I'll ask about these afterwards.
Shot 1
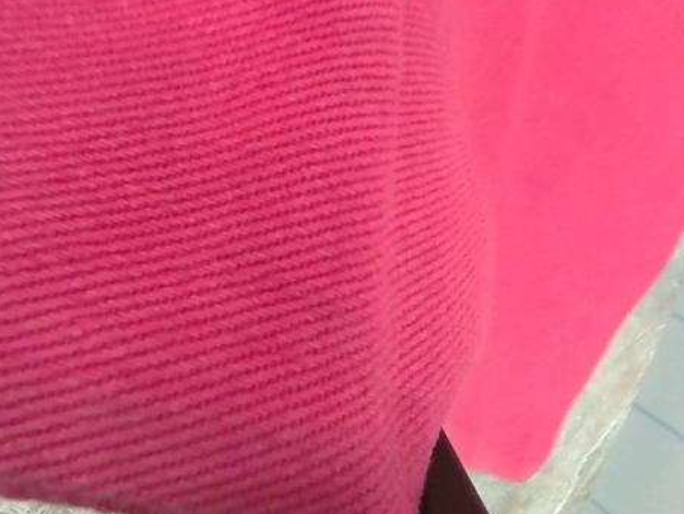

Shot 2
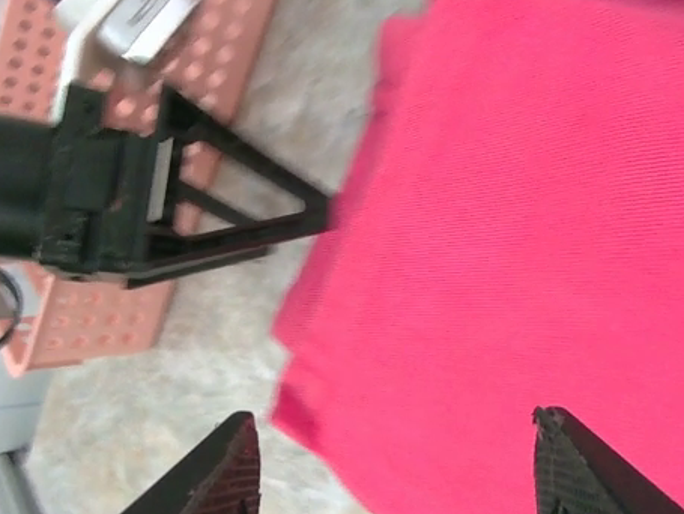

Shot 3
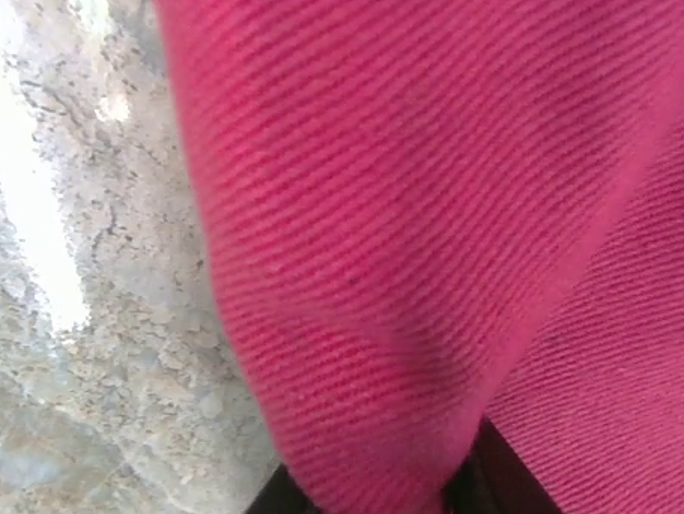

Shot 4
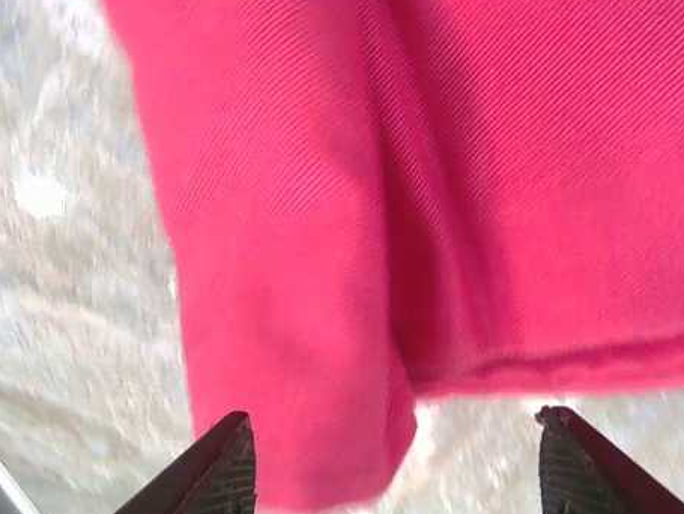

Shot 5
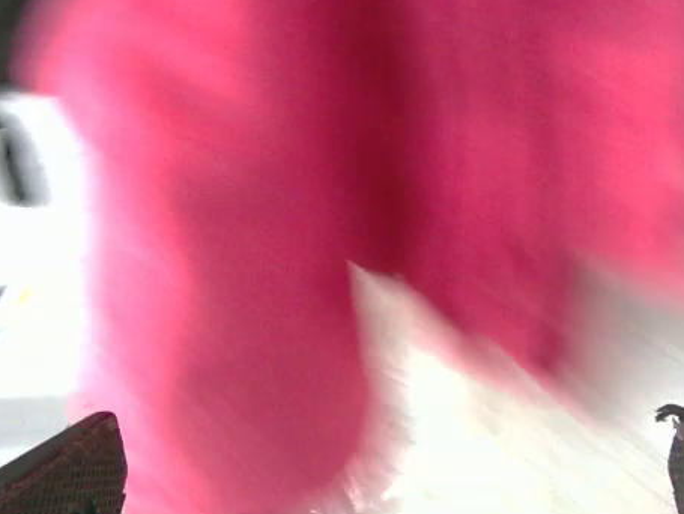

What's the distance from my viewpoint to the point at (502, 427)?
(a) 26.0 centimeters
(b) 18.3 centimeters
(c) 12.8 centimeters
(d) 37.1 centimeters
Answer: (b)
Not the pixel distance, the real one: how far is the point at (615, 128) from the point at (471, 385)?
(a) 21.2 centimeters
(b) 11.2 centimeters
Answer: (b)
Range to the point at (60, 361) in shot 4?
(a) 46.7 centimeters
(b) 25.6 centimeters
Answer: (b)
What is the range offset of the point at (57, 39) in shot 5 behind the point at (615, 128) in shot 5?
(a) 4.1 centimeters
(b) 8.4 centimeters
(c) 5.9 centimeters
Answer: (a)
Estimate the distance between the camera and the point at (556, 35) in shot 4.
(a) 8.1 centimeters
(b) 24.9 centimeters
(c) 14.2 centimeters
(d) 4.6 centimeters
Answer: (c)
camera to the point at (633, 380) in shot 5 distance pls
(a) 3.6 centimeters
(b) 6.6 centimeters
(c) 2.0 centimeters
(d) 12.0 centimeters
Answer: (d)
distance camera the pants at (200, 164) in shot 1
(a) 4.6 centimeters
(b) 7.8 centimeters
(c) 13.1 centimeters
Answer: (b)
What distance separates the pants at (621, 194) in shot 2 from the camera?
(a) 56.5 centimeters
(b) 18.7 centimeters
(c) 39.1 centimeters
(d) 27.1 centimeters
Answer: (b)
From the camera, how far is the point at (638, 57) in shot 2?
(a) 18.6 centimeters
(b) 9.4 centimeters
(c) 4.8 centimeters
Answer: (a)
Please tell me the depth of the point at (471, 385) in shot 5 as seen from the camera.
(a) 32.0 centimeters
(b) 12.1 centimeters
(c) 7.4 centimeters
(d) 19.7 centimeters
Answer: (d)
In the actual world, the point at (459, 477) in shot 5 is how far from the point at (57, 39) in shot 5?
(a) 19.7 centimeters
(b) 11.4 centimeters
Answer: (a)
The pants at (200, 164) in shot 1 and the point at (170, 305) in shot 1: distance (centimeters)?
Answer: 1.9 centimeters
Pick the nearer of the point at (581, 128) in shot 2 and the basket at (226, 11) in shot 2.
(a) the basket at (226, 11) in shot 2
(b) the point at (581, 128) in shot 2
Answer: (b)
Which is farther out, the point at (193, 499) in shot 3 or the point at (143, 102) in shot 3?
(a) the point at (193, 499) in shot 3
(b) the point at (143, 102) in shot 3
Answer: (a)
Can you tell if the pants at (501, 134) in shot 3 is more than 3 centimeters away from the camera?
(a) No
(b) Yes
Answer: (b)
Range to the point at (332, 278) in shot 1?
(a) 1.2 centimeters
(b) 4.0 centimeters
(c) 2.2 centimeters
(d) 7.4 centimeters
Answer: (d)
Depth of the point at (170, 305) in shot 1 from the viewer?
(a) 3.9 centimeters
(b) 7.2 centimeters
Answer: (b)
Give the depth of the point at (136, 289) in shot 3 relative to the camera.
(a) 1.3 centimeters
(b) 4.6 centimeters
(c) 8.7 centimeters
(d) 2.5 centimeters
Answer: (c)
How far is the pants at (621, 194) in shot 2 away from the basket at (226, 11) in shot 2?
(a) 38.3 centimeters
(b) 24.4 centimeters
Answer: (b)
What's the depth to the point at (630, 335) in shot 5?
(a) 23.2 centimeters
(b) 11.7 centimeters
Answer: (b)
